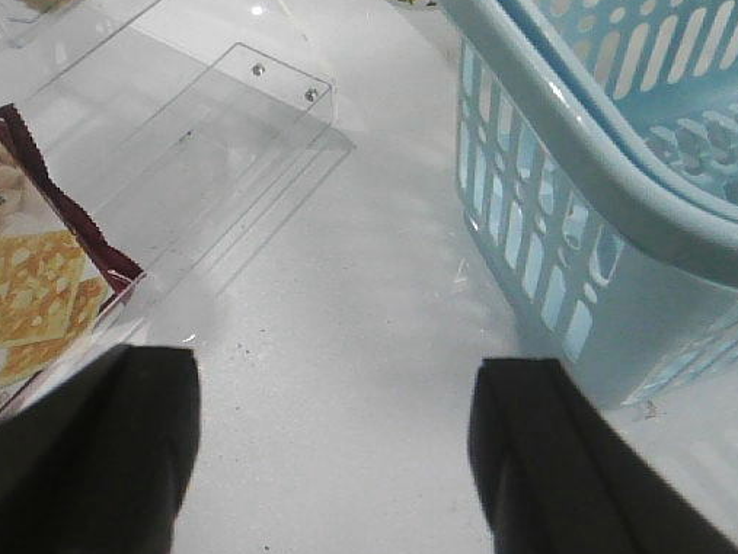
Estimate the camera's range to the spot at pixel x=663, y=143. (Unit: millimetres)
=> 455mm.
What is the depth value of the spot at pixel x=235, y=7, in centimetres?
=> 54.4cm.
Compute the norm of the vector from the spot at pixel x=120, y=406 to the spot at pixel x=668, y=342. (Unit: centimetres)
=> 23.9cm.
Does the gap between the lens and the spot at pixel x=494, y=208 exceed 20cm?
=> Yes.
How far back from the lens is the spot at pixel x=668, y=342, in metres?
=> 0.283m.
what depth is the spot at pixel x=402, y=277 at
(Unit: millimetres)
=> 409mm.
